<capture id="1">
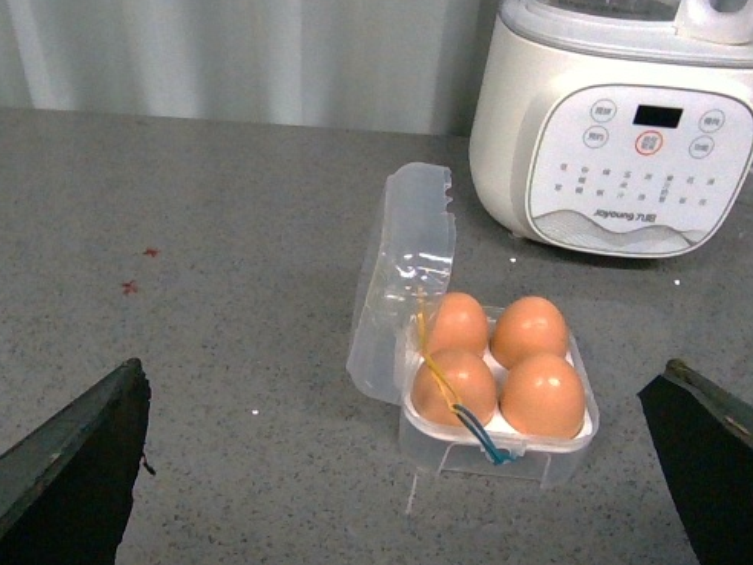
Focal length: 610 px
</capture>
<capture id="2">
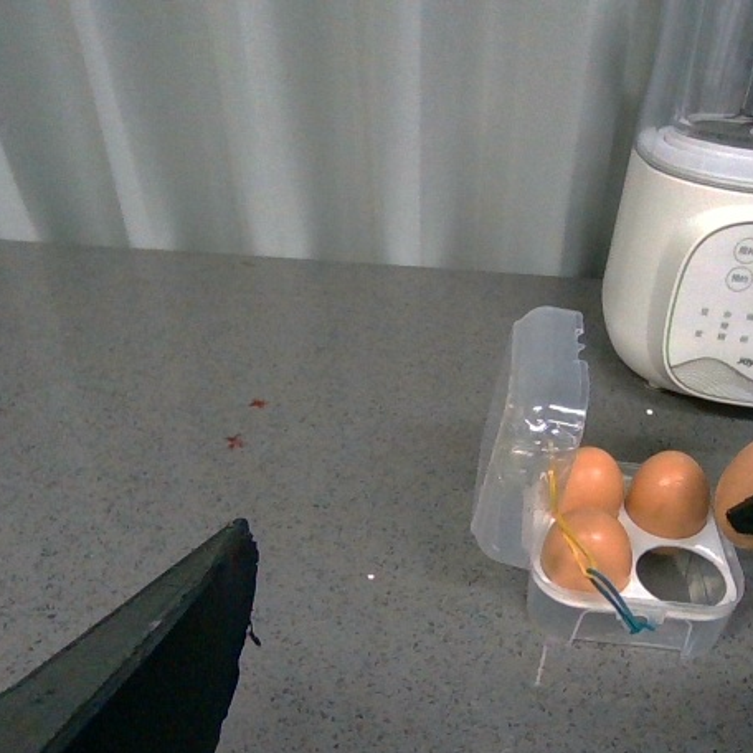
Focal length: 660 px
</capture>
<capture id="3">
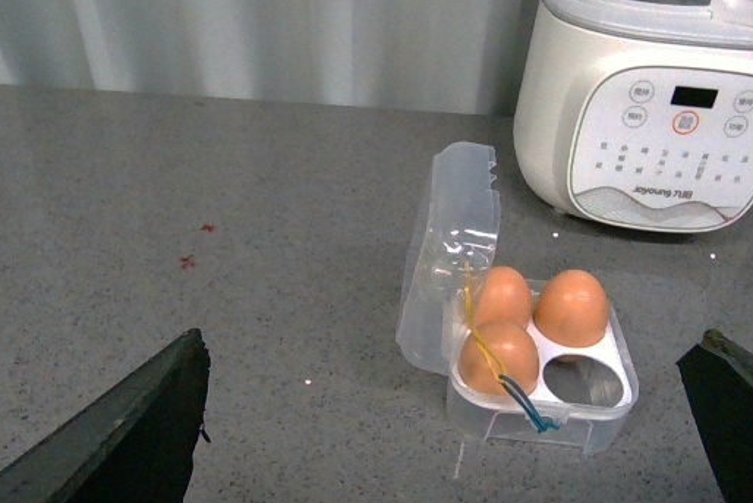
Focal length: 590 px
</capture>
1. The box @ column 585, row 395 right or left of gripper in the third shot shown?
Right
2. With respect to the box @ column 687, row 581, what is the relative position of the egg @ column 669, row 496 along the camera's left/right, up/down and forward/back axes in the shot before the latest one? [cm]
Left: 0.7 centimetres; up: 4.0 centimetres; forward: 0.8 centimetres
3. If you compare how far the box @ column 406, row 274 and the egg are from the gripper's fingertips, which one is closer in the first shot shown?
The box
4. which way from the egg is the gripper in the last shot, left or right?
Left
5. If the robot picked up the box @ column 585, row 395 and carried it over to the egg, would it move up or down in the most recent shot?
Up
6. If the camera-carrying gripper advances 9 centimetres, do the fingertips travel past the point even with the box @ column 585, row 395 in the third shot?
Nope
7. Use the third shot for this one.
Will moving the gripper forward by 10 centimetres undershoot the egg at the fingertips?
Yep
